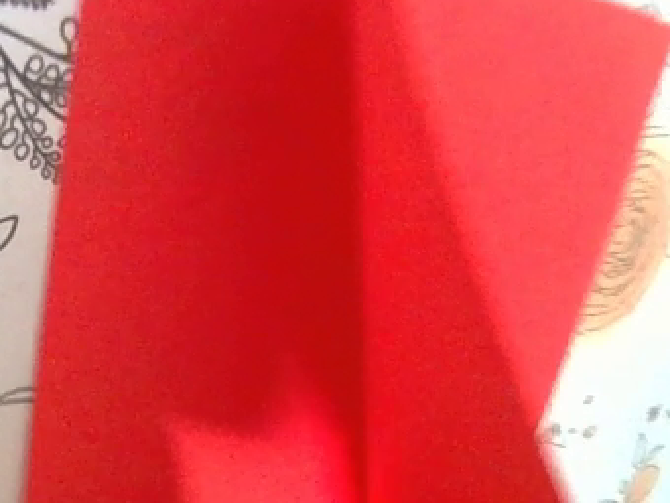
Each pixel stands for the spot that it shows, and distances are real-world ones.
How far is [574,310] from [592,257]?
0.010 meters

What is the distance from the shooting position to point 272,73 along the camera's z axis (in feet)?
0.282

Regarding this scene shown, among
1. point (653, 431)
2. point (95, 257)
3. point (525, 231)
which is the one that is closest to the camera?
point (95, 257)

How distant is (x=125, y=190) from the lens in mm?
79

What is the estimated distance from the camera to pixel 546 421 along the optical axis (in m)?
0.151

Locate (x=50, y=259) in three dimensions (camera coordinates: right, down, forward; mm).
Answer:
(-29, 1, 76)

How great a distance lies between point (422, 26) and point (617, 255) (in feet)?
0.227

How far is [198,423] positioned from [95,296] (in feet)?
0.077

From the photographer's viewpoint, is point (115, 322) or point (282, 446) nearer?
point (115, 322)

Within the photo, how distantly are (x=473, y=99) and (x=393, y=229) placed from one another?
2.5 centimetres

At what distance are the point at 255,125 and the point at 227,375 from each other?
31 millimetres

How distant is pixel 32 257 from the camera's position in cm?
7.5

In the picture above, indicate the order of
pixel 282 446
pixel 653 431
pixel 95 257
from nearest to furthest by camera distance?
pixel 95 257 → pixel 282 446 → pixel 653 431

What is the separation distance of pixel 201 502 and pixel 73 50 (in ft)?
0.194

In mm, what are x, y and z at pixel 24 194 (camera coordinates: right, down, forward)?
(-30, -6, 73)

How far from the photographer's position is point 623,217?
145 mm

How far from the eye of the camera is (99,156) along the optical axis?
7.6 cm

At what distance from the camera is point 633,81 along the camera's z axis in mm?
132

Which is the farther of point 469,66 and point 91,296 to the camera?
point 469,66

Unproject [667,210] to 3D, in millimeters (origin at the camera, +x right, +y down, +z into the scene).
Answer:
(63, -8, 154)

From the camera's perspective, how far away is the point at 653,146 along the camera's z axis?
14.3 cm

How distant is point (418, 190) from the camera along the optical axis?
0.315 feet
